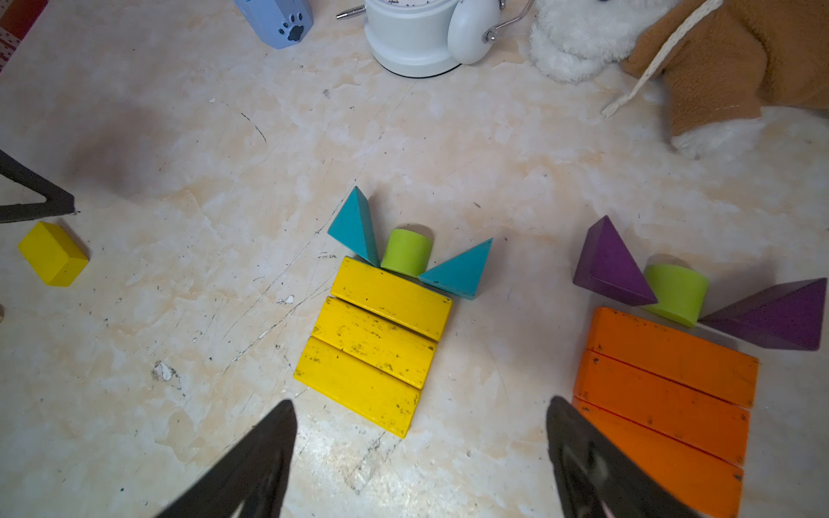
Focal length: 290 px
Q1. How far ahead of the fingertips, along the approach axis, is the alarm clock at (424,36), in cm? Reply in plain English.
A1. The remaining forward travel before the fingers are even with the alarm clock at (424,36) is 22.3 centimeters.

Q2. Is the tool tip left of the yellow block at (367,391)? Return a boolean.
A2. False

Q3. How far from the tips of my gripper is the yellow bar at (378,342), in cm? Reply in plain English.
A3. Right now, the yellow bar at (378,342) is 11.7 centimeters from the gripper tips.

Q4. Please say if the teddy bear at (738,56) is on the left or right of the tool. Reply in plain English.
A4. From the hand's current position, the teddy bear at (738,56) is to the right.

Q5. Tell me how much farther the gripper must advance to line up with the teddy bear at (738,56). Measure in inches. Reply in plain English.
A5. Ignoring sideways offset, the teddy bear at (738,56) is ahead of the fingertips along the tool axis by 6.0 inches.

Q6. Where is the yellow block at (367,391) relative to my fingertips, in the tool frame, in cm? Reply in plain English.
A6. In gripper coordinates, the offset from the fingertips to the yellow block at (367,391) is 3.5 centimeters left, 8.0 centimeters down and 7.8 centimeters forward.

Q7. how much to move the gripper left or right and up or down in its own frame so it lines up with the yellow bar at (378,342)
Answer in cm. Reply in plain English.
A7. The alignment correction needed for the yellow bar at (378,342) in the tool frame is 2.8 centimeters left and 5.7 centimeters down.

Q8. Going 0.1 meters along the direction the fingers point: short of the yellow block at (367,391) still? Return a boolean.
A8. False

